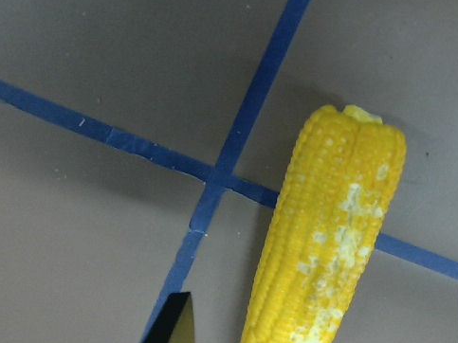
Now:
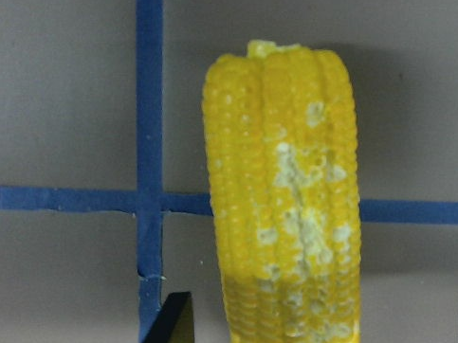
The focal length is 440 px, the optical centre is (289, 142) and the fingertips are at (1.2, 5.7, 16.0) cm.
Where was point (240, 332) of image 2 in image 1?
[268, 293]
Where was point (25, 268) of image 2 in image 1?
[105, 192]
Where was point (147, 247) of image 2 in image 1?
[203, 209]
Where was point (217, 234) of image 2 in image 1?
[276, 222]
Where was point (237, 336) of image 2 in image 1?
[264, 295]
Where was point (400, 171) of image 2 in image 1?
[399, 217]
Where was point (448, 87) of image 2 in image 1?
[454, 174]
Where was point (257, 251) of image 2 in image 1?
[308, 245]
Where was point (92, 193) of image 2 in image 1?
[180, 157]
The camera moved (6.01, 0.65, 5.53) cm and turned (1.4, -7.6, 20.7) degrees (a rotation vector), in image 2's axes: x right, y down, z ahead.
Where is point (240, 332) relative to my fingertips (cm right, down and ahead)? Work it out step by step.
In image 1: (268, 293)
Lens distortion: small
With the camera's turn undone = (268, 293) rotated by (-1.4, 7.6, -20.7) degrees = (383, 294)
Shift in x = 383 - 240 = 143 px
Pixels from centre = 383 - 289 = 94 px
Depth = (focal length · move right - pixels from centre · move ahead) / shift = (440 · 6.01 - 94 · 5.53) / 143 = (2644.4 - 519.82) / 143 = 2124.58 / 143 = 14.9 cm
Right of the camera = (x - centre x) · depth / focal length = (240 - 289) · 14.9 / 440 = -1.7 cm
Down from the camera = (y - centre y) · depth / focal length = (332 - 142) · 14.9 / 440 = 6.4 cm
Offset = (right, down, depth) - fingertips = (-1.7, 6.4, 14.9) - (1.2, 5.7, 16.0) = (-2.9, 0.7, -1.1) cm
Between the fingers? maybe
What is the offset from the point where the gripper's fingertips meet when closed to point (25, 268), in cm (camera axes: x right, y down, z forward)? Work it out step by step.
In image 1: (105, 192)
Lens distortion: small
With the camera's turn undone = (105, 192) rotated by (-1.4, 7.6, -20.7) degrees = (198, 250)
Shift in x = 198 - 25 = 173 px
Pixels from centre = 198 - 289 = -91 px
Depth = (focal length · move right - pixels from centre · move ahead) / shift = (440 · 6.01 - (-91) · 5.53) / 173 = (2644.4 - (-503.23)) / 173 = 3147.63 / 173 = 18.2 cm
Right of the camera = (x - centre x) · depth / focal length = (25 - 289) · 18.2 / 440 = -10.9 cm
Down from the camera = (y - centre y) · depth / focal length = (268 - 142) · 18.2 / 440 = 5.2 cm
Offset = (right, down, depth) - fingertips = (-10.9, 5.2, 18.2) - (1.2, 5.7, 16.0) = (-12.1, -0.5, 2.2) cm
Between the fingers? no
